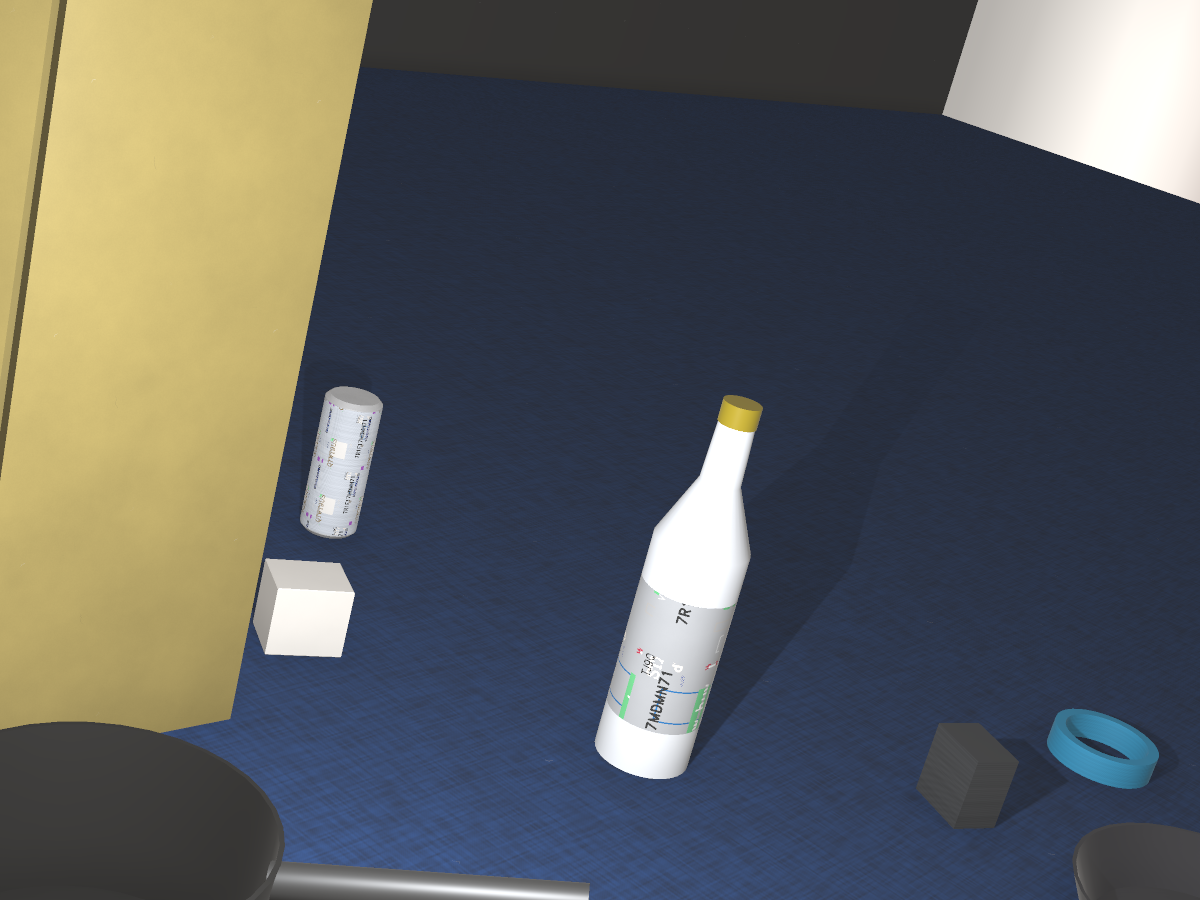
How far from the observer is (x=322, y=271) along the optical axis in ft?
7.894

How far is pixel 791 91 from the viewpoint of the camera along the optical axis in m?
5.400

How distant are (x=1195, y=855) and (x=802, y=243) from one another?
2.161m

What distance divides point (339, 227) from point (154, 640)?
1535 millimetres

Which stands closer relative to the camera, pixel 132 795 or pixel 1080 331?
pixel 132 795

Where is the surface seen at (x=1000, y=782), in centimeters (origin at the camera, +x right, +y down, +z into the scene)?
(32.0, 26.5, 138.2)

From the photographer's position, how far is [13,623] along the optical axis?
1.108m

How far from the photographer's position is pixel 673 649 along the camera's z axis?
1301 mm

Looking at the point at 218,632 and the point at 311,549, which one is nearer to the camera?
the point at 218,632

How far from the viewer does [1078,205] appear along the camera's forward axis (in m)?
4.860

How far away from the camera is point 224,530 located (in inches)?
46.95

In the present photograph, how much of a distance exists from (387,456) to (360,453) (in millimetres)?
251

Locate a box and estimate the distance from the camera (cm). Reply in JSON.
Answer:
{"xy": [303, 608], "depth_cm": 136.6}

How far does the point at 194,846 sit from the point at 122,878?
0.057 meters

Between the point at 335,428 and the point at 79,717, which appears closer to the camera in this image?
the point at 79,717

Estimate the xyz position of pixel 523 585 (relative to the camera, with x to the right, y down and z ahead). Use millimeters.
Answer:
(-71, 126, 1610)

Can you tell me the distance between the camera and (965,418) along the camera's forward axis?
2.518 m

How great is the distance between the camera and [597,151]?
12.443 ft
